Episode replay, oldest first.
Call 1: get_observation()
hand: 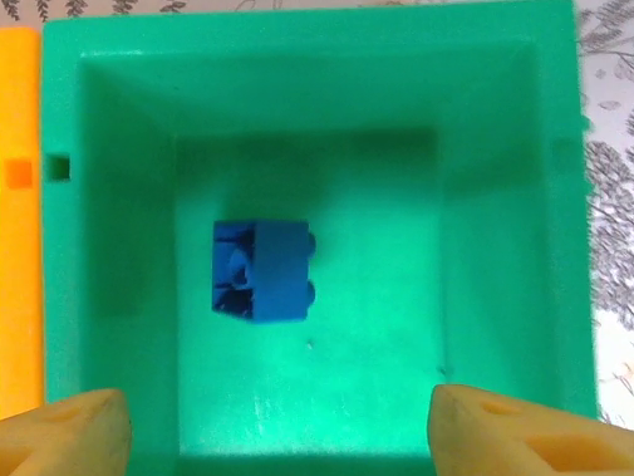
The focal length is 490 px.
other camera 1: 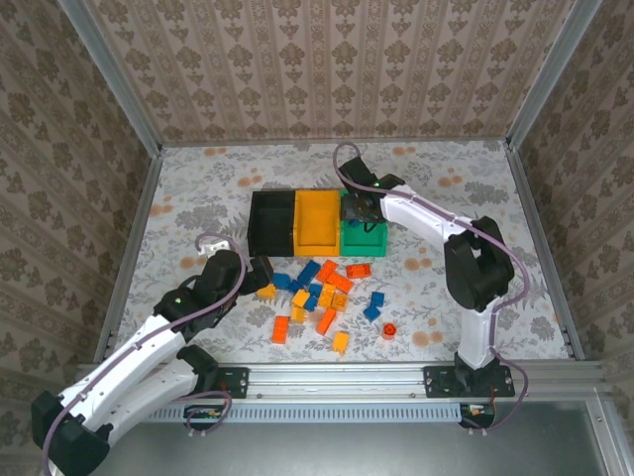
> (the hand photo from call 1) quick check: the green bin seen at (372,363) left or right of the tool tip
Right.
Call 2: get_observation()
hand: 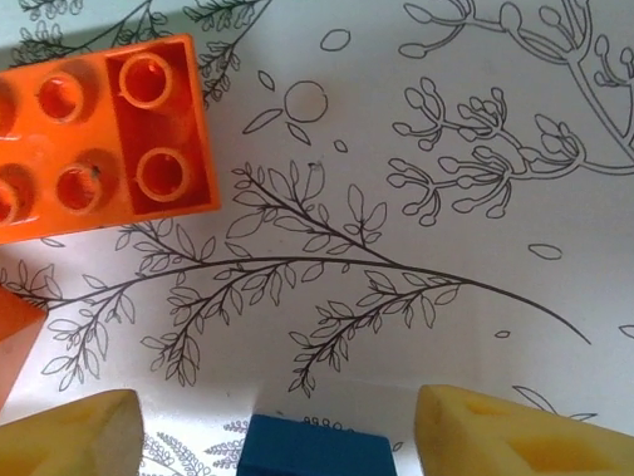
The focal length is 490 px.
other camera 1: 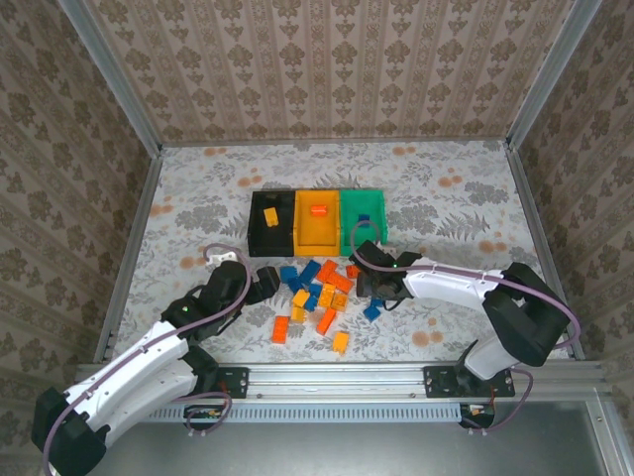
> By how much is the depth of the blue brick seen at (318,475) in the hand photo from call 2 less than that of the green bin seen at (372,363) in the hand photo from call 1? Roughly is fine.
8 centimetres.
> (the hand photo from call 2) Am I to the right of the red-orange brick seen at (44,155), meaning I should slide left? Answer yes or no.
Yes.
